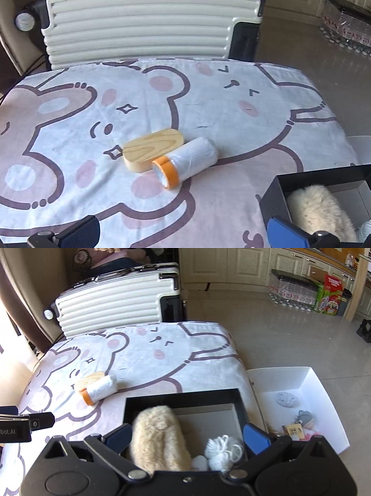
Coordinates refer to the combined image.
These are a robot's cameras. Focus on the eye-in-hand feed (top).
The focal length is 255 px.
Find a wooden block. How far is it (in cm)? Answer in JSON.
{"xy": [152, 148], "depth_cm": 36.1}
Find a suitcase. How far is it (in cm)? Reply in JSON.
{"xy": [147, 19], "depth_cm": 46.2}
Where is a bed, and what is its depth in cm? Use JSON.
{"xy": [218, 114], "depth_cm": 44.3}
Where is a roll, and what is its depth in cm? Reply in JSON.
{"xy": [188, 161], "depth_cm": 33.1}
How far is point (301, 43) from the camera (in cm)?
108.0
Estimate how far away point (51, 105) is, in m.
0.448
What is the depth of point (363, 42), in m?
1.075
